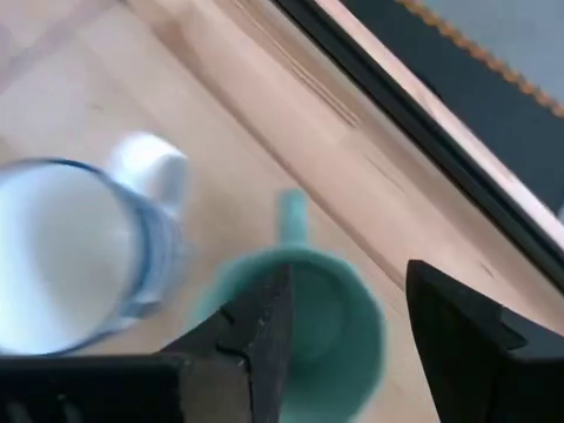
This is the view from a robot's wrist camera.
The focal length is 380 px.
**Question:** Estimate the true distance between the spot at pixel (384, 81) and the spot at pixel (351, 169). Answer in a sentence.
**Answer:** The distance separating the spot at pixel (384, 81) and the spot at pixel (351, 169) is roughly 79 millimetres.

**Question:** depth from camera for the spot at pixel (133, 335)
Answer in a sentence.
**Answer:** Seen from the camera, the spot at pixel (133, 335) lies at a depth of 269 millimetres.

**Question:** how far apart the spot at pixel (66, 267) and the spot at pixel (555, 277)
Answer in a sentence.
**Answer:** The actual distance between the spot at pixel (66, 267) and the spot at pixel (555, 277) is close to 346 millimetres.

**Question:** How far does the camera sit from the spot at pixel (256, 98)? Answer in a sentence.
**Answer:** From the viewpoint of this photo, the spot at pixel (256, 98) is 333 millimetres away.

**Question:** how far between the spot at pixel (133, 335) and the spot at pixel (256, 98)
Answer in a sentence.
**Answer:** distance from the spot at pixel (133, 335) to the spot at pixel (256, 98) is roughly 209 millimetres

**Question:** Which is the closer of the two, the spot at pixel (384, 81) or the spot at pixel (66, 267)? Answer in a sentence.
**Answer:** Comparing the spot at pixel (384, 81) with the spot at pixel (66, 267), the nearer to the camera is the spot at pixel (66, 267).

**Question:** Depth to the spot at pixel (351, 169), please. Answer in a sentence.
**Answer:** The spot at pixel (351, 169) is at a depth of 321 millimetres.

